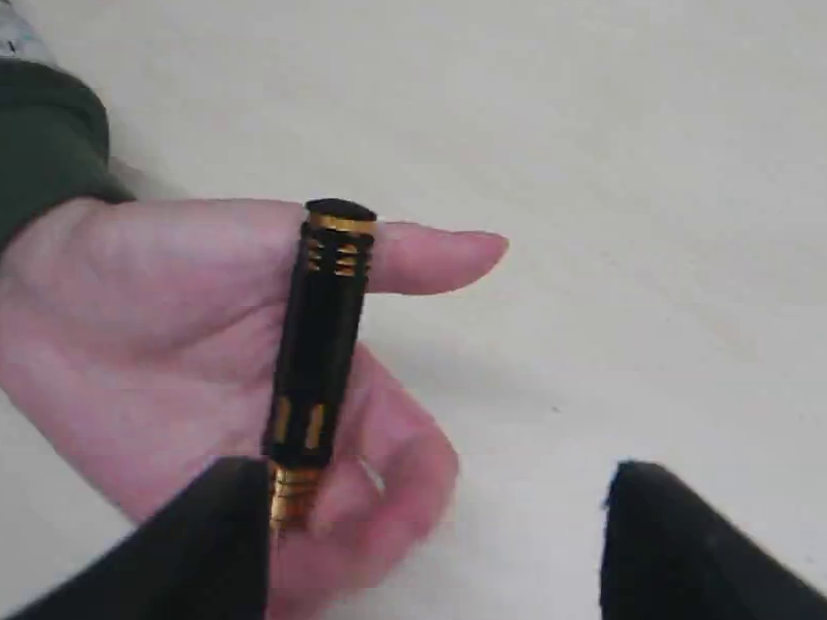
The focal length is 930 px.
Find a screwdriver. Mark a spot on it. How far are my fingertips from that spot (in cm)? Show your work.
Where the fingertips would meet: at (436, 527), depth ~ 12.1 cm
Screwdriver: at (320, 348), depth ~ 20.5 cm
Forward = object depth - fingertip depth = 20.5 - 12.1 = 8.4 cm
Right of the fingertips ~ -2.4 cm
Down from the fingertips ~ -2.1 cm
Straight-line distance = sqrt(forward**2 + right**2 + down**2) = sqrt(8.4**2 + (-2.4)**2 + (-2.1)**2) = 9.0 cm
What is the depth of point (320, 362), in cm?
20.6
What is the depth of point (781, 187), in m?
0.371
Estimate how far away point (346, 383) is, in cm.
21.4
